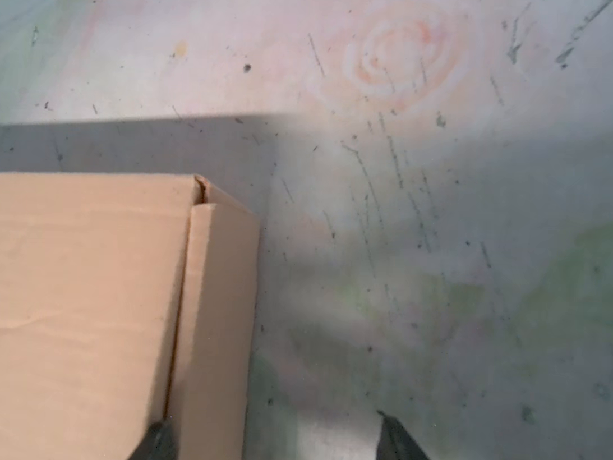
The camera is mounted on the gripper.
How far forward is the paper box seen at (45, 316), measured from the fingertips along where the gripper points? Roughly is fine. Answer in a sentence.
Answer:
The axial distance from the jaws to the paper box seen at (45, 316) is 29 mm.
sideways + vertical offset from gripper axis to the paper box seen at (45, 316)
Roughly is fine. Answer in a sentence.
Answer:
Aiming the tool tip at the paper box seen at (45, 316) without moving forward requires 66 mm left and 13 mm up.
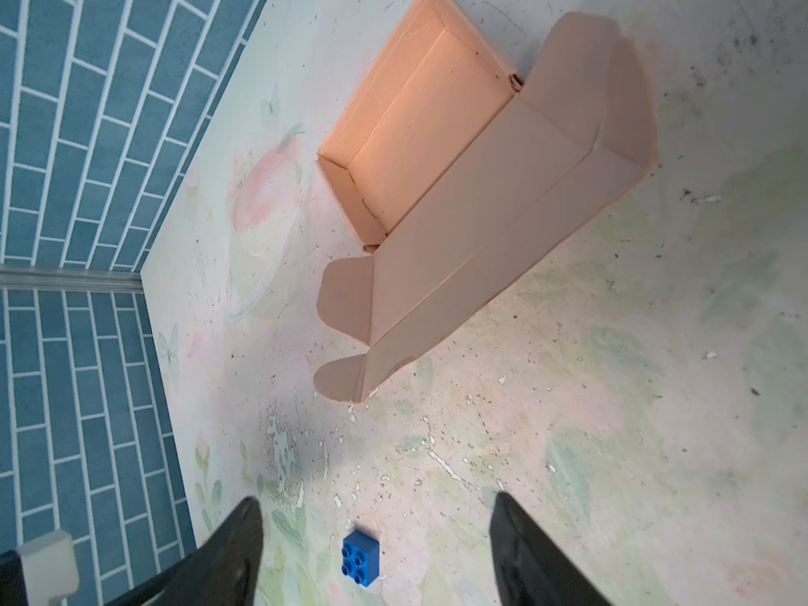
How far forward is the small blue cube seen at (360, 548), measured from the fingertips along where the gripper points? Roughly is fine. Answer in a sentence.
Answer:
The axial distance from the jaws to the small blue cube seen at (360, 548) is 139 mm.
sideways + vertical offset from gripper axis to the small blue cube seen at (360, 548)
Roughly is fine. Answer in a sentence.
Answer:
Aiming the tool tip at the small blue cube seen at (360, 548) without moving forward requires 8 mm left and 247 mm down.
